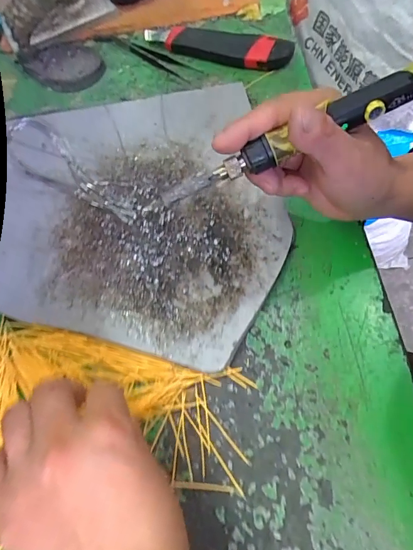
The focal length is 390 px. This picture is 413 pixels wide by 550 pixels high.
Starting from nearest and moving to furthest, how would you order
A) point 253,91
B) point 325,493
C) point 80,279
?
point 325,493 < point 80,279 < point 253,91

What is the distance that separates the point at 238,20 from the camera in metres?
0.458

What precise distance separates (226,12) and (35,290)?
1.337 ft

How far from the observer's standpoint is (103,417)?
18.4cm

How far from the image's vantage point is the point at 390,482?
0.750 ft

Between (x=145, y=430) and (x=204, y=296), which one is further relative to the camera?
(x=204, y=296)

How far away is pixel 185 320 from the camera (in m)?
0.274

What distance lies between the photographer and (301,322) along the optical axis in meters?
0.279

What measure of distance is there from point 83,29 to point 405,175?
42.6cm

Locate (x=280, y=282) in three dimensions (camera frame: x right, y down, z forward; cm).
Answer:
(5.7, 0.6, 29.4)

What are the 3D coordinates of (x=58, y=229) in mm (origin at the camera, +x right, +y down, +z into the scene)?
(-123, -38, 321)

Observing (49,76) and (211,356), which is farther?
(49,76)

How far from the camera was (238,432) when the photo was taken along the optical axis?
0.814 ft

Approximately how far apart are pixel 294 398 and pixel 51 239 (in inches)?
8.83

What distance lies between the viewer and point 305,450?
0.241m

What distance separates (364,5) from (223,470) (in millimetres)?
529

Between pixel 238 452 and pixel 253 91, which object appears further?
pixel 253 91

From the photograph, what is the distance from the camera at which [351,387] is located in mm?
256

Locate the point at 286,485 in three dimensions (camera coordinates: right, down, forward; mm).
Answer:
(48, 127, 233)

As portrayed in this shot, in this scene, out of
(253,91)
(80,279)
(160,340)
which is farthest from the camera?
(253,91)

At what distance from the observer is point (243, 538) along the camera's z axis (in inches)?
8.72

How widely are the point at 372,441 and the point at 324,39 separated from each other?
20.82 inches

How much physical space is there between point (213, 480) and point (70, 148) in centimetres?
30.8
